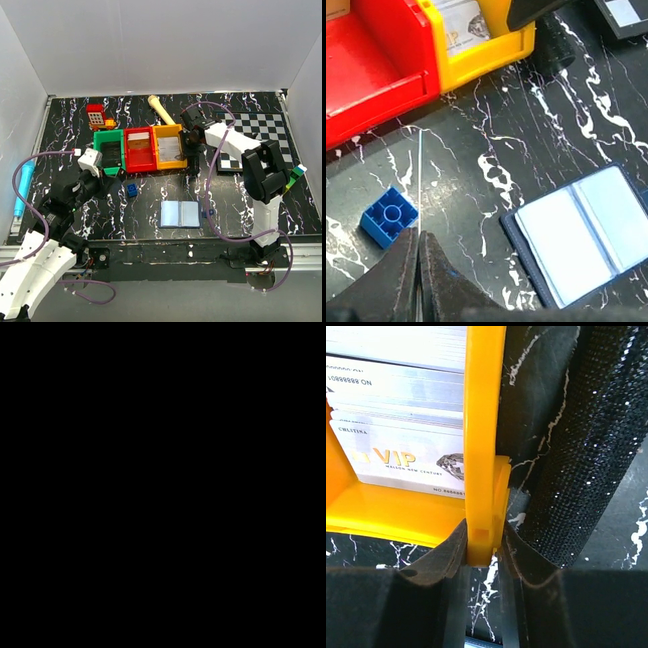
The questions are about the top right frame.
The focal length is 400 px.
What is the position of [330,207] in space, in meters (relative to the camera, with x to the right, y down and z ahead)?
(-0.131, 0.039, 0.315)

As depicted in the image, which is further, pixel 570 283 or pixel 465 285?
pixel 570 283

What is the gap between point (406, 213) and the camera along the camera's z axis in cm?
30.3

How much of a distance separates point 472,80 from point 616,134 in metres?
0.173

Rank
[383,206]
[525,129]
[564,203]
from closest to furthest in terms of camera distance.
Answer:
[383,206] < [564,203] < [525,129]

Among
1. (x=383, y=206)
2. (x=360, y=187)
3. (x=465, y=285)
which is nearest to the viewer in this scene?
(x=465, y=285)

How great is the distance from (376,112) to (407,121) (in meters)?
0.053

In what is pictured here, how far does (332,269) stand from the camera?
0.977ft

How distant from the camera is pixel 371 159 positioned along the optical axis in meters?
0.345

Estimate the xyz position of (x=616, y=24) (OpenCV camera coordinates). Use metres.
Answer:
(0.148, -0.158, 0.502)

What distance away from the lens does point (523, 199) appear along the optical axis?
1.283 feet

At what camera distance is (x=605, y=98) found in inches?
18.94

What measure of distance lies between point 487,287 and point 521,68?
239 mm

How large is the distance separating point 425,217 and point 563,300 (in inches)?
5.66

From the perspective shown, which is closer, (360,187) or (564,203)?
(360,187)

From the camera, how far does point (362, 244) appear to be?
0.315 m

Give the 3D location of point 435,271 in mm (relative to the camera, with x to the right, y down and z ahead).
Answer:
(-13, 28, 98)

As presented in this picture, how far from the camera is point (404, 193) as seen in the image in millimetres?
345

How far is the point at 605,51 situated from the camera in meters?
0.510

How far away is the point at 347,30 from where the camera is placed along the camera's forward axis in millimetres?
379

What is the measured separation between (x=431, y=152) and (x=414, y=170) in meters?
0.026

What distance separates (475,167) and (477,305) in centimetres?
30.6
